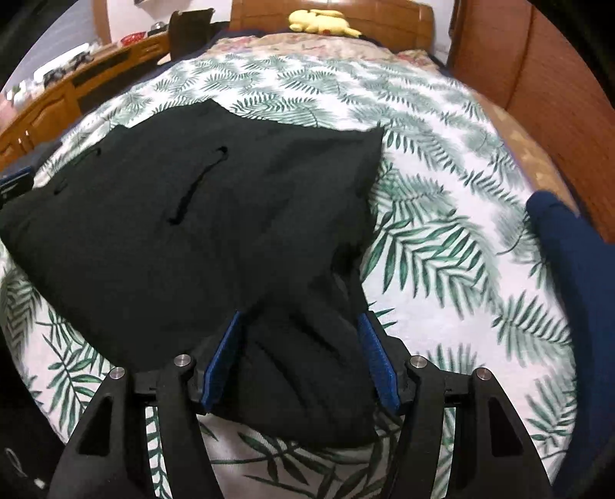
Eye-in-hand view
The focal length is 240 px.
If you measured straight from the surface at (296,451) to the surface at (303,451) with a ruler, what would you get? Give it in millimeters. 3 mm
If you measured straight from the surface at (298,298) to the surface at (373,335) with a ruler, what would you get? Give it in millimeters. 42 mm
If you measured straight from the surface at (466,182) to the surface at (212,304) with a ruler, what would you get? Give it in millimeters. 315 mm
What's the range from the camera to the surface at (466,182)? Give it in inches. 9.6 in
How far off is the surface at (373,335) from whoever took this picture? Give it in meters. 0.090 m
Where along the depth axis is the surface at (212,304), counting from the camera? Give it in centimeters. 11.6 cm
